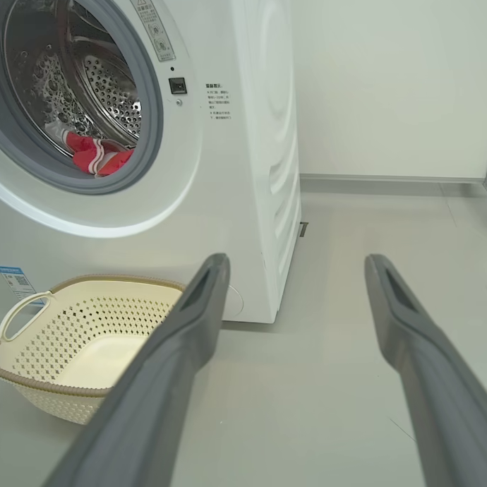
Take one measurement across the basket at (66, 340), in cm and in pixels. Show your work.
Actual span: about 23.7 cm
Endpoints: (25, 397), (115, 276)
Apparent span = sqrt((115 - 25)^2 + (397 - 276)^2) = 151 px
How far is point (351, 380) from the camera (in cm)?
62.5
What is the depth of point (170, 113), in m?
0.490
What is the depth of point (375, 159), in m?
1.098
